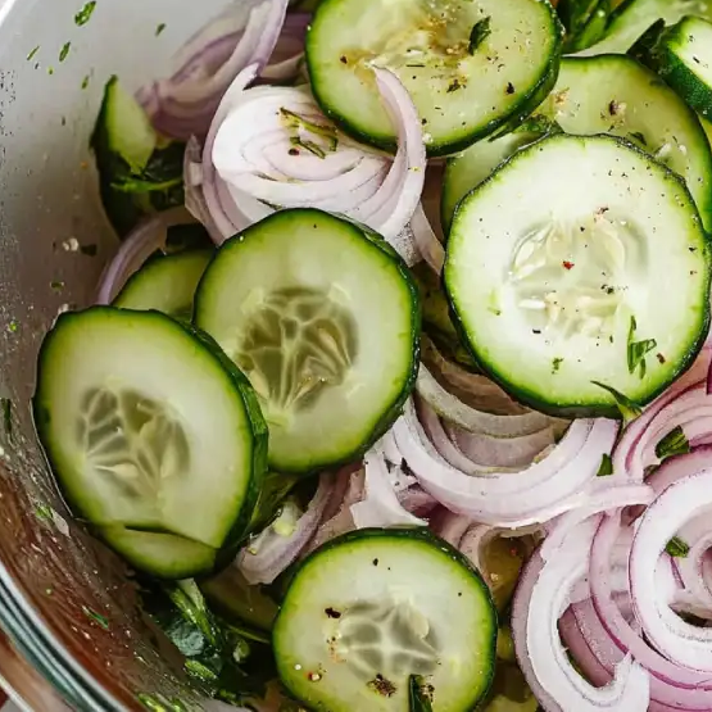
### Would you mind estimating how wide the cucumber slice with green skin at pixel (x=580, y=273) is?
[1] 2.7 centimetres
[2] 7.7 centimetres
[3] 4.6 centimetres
[3] 4.6 centimetres

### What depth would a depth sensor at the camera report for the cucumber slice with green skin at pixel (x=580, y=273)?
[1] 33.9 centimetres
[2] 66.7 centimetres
[1] 33.9 centimetres

